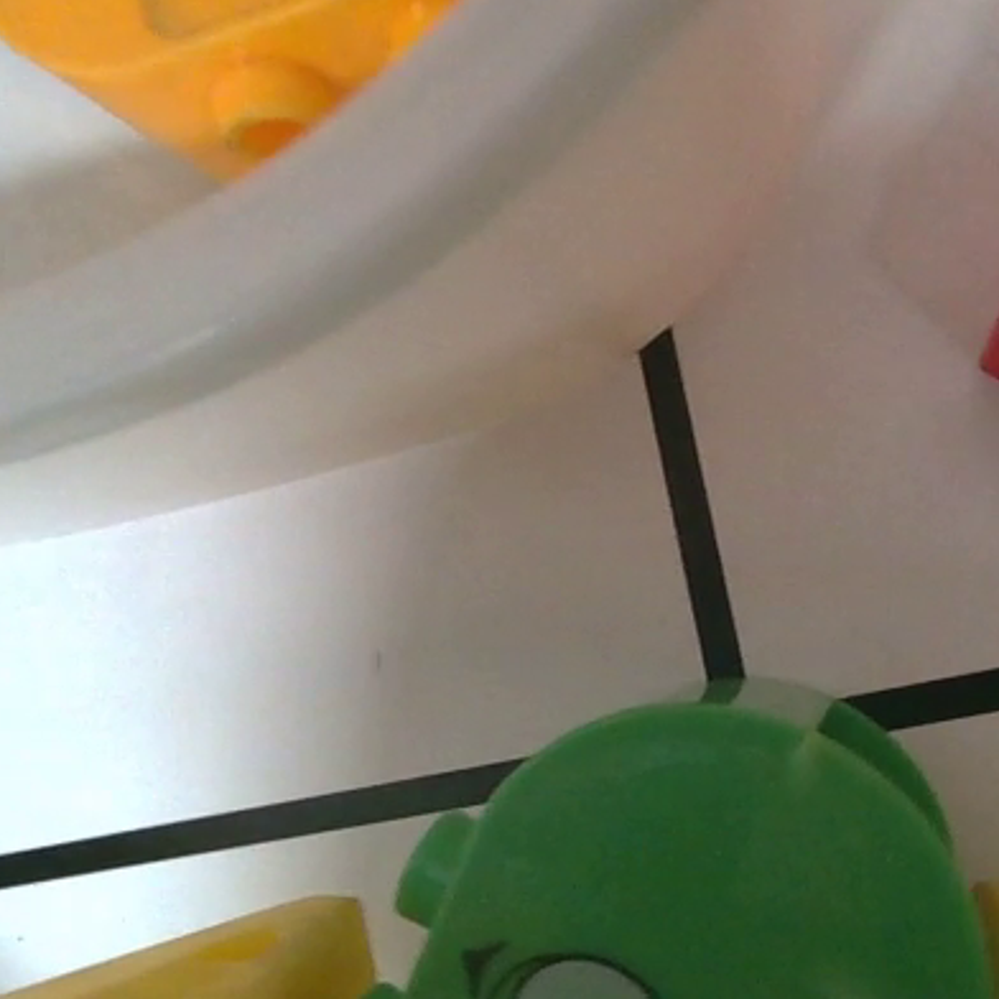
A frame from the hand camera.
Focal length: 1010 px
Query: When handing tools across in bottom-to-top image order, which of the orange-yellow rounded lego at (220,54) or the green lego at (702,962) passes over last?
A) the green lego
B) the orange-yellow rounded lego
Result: B
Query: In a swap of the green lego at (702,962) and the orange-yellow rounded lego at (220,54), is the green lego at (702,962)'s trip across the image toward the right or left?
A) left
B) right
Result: A
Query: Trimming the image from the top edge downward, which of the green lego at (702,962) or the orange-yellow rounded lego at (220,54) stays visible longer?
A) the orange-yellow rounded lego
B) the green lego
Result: B
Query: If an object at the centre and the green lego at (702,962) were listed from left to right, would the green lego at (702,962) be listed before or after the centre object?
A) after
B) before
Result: A
